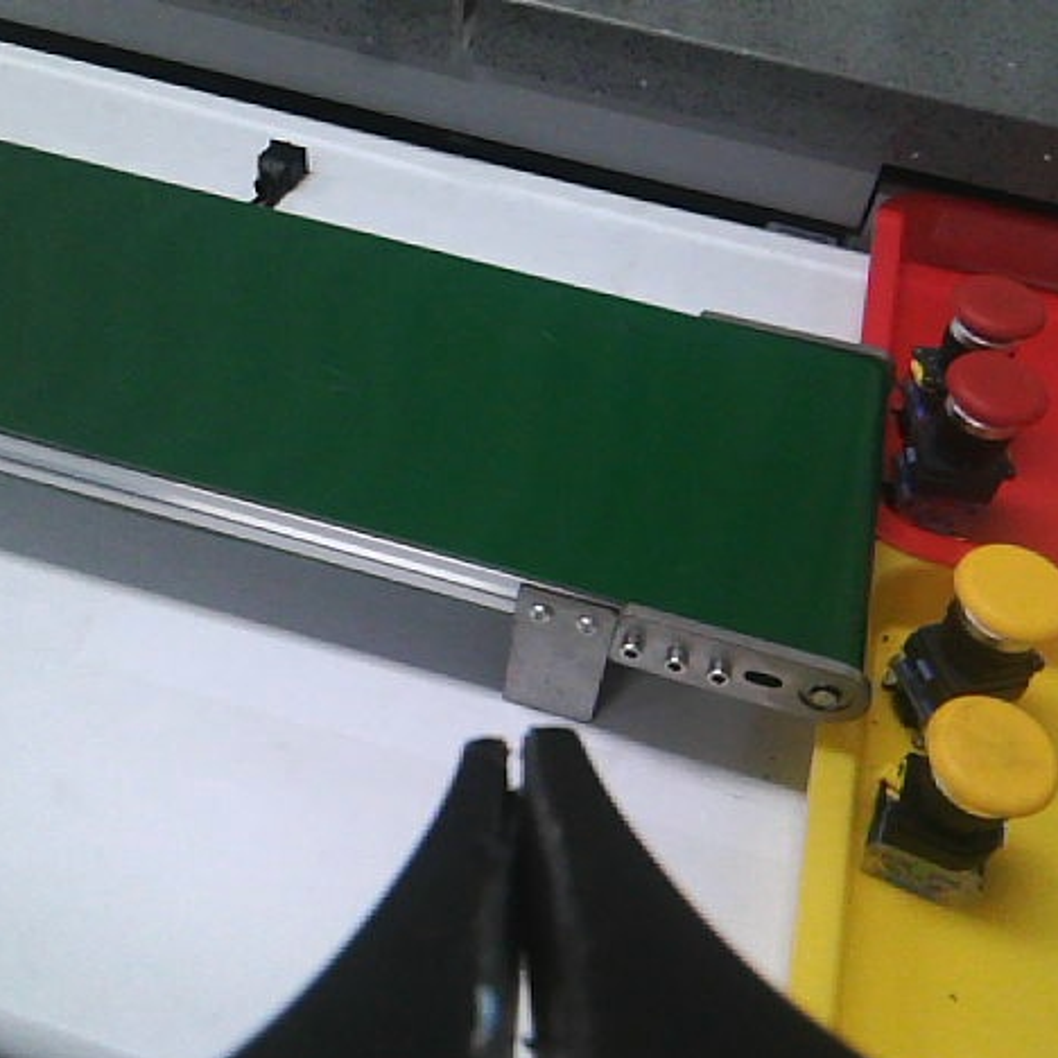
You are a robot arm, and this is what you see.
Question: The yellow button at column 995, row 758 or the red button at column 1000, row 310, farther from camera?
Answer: red button

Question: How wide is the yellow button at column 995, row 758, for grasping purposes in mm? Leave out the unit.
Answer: 35

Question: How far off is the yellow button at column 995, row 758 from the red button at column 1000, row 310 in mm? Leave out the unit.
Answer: 206

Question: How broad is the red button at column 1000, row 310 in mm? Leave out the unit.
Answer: 35

